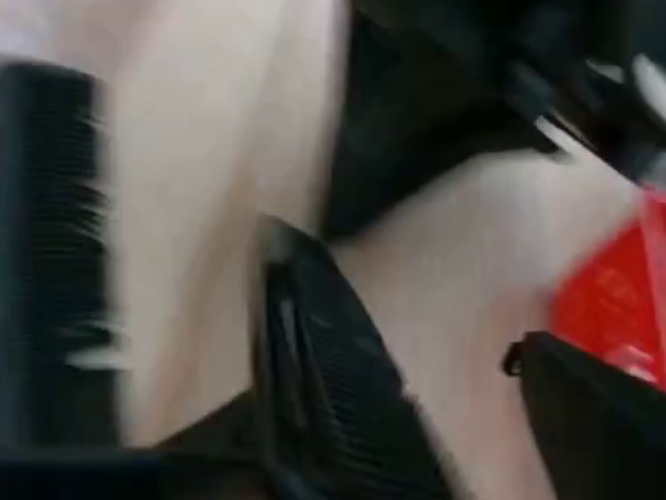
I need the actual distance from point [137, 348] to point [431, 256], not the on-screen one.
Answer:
Just about 10.5 centimeters.
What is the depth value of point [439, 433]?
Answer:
Depth: 15.9 centimeters.
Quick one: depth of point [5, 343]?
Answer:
Depth: 12.3 centimeters.
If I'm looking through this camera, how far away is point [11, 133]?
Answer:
Looks like 14.3 centimeters.
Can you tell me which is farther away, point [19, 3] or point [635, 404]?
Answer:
Point [19, 3] is farther.
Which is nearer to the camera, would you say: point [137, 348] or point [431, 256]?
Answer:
Point [137, 348] is closest.
